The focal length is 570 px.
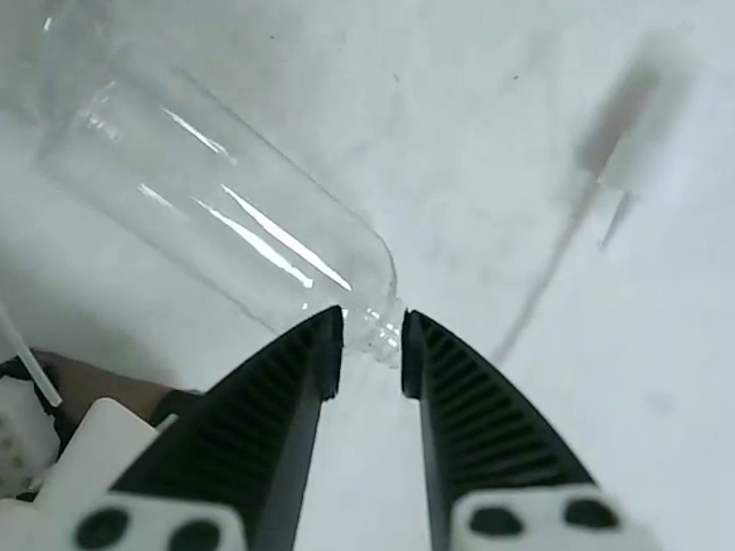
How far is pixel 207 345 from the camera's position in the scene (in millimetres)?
206

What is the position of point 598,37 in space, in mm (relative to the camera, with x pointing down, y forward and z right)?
(-75, 174, 72)

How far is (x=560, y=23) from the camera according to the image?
173 millimetres

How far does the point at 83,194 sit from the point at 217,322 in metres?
0.059

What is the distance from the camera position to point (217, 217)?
18.9 centimetres

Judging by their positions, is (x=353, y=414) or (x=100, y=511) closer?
(x=100, y=511)

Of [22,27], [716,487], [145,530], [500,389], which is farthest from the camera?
[716,487]

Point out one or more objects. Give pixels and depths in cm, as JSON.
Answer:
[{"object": "uncapped bottle", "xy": [215, 206], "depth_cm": 18.8}]

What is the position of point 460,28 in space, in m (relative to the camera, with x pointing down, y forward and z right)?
(-0.076, 0.172, 0.028)

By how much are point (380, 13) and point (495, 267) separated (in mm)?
91

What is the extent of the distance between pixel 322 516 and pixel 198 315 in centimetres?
10.6

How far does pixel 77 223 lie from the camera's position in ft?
0.624

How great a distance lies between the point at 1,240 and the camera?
0.192 metres

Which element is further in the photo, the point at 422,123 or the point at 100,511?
the point at 422,123

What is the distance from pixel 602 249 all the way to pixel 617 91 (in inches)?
2.10

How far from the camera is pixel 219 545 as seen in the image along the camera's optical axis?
0.072m

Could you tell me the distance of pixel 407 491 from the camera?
24.1 cm

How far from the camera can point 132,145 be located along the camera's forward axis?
0.593ft
